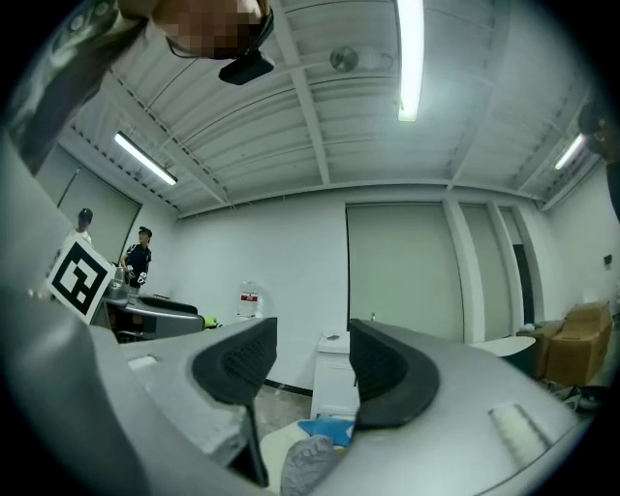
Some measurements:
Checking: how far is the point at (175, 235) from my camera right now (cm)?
277.3
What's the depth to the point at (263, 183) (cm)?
217.3
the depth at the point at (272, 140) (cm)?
148.8
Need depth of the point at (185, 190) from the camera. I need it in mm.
2240
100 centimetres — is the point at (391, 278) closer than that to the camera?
no
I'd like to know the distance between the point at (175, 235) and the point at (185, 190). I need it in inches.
49.6
